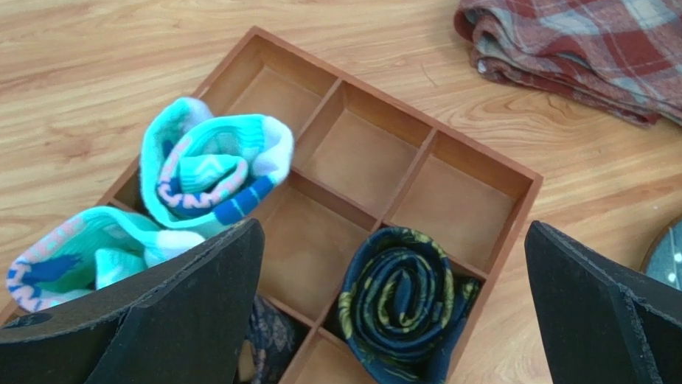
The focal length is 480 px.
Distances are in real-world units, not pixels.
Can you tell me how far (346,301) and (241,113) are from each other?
200 millimetres

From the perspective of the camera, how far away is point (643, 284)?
93 mm

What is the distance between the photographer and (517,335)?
13.53 inches

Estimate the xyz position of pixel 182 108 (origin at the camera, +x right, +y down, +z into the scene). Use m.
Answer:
(-0.101, -0.054, 0.320)

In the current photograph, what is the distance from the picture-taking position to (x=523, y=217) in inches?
13.00

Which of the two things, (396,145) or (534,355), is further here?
(396,145)

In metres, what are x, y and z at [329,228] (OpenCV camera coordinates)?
(-0.007, 0.028, 0.374)

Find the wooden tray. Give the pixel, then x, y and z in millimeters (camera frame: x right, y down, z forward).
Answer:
[516,194], at (138, 2, 364)

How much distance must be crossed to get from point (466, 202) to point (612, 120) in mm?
163

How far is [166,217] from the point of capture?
11.53 inches

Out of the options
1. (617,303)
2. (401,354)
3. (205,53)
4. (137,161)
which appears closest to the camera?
(617,303)

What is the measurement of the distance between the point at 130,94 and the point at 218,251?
362mm

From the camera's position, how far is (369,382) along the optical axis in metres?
0.336

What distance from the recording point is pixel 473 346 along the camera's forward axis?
1.126ft

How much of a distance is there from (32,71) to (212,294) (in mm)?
427

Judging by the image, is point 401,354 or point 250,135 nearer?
point 401,354

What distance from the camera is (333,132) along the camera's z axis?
0.407 metres

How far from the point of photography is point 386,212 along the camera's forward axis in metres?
0.336
